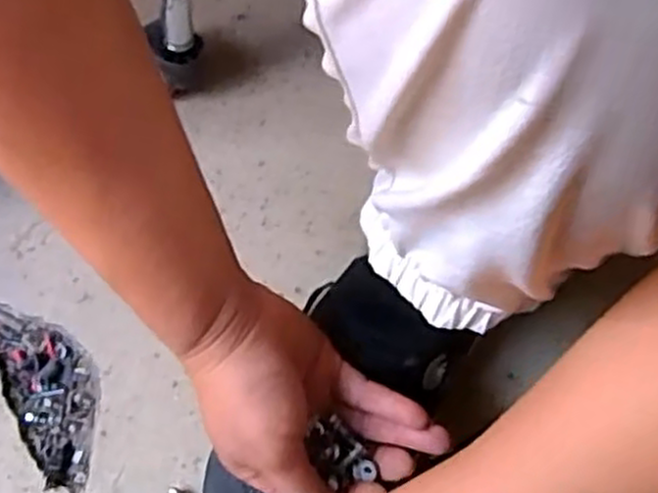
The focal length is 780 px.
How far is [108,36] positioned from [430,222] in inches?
5.35

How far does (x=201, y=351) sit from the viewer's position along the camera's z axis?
35.0 cm

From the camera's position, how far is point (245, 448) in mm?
355

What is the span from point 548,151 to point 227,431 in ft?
0.79

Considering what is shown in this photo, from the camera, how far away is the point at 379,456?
1.275 ft

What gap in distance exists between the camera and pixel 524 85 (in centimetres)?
14.9

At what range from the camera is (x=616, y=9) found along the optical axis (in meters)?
0.13

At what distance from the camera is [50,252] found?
51.5 centimetres

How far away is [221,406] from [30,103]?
0.16 metres

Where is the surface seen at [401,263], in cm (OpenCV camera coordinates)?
(2.9, 0.8, 31.8)

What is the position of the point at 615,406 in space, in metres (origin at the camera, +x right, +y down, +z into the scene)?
(0.097, 0.055, 0.269)

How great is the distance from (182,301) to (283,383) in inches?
2.58

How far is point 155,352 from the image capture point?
486 mm

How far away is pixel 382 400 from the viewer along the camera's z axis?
38.7 centimetres

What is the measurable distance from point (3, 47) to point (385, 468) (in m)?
0.26

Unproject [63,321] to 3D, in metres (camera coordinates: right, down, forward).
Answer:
(-0.173, 0.049, 0.493)

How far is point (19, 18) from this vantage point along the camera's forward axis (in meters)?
0.25
